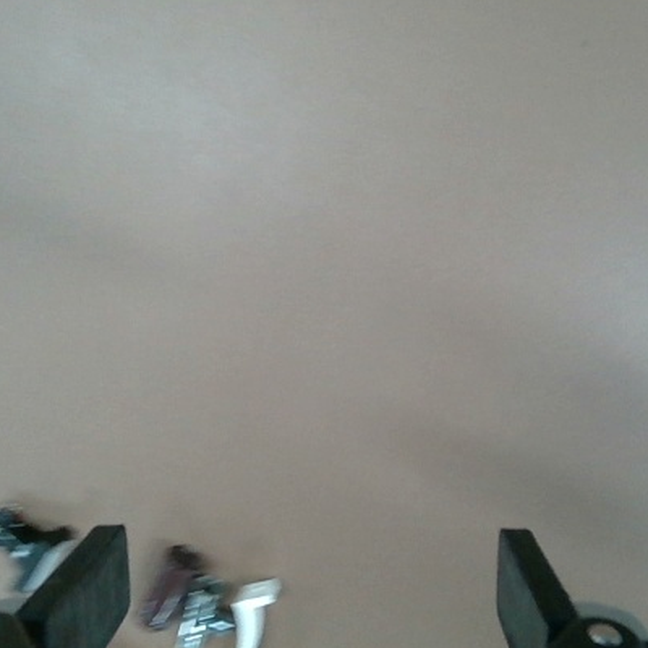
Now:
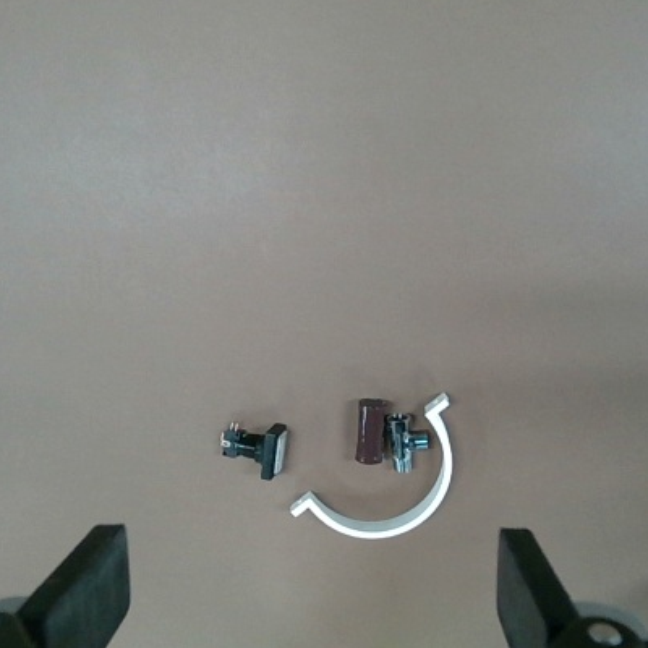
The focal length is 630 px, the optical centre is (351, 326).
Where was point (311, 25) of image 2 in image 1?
[304, 85]
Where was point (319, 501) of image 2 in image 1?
hidden
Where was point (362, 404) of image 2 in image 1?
[171, 552]
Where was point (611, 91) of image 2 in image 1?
[623, 329]
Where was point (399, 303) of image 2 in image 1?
[267, 456]
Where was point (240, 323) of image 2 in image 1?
[70, 393]
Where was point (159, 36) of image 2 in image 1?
[113, 10]
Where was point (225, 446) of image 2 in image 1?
out of view
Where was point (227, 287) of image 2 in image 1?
[72, 345]
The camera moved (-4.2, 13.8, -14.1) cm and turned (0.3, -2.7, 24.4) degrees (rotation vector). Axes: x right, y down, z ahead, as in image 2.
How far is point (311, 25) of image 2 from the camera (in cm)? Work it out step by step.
Match in image 1: (304, 85)
Lens distortion: small
With the camera's turn undone = (304, 85) rotated by (-0.3, 2.7, -24.4) degrees = (239, 125)
Disparity in y = 125 - 25 = 100 px
Pixels from centre = 125 - 326 = -201 px
Depth = (focal length * move down - pixels from centre * move ahead) / disparity = (630 * 13.8 - (-201) * (-14.1)) / 100 = (8694 - 2834.1) / 100 = 5859.9 / 100 = 58.6 cm
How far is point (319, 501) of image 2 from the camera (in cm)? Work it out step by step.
Match in image 1: hidden, so can't triangulate
Depth by eye ≈ 66.3 cm
